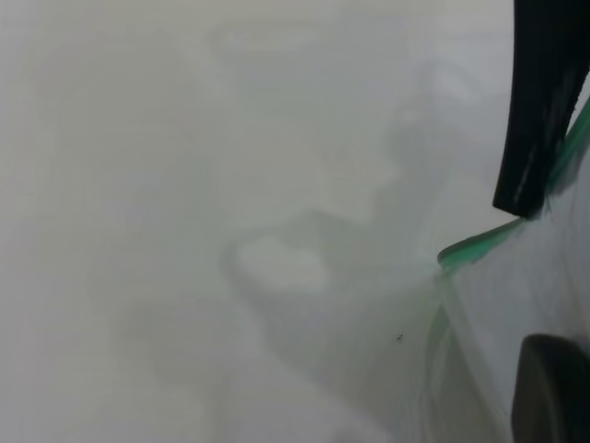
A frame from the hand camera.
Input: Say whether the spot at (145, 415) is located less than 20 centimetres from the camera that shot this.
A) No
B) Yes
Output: A) No
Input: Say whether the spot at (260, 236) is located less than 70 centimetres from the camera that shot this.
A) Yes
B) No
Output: A) Yes
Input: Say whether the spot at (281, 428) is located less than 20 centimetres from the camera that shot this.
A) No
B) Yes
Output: A) No
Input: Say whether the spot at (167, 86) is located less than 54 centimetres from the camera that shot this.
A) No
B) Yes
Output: B) Yes
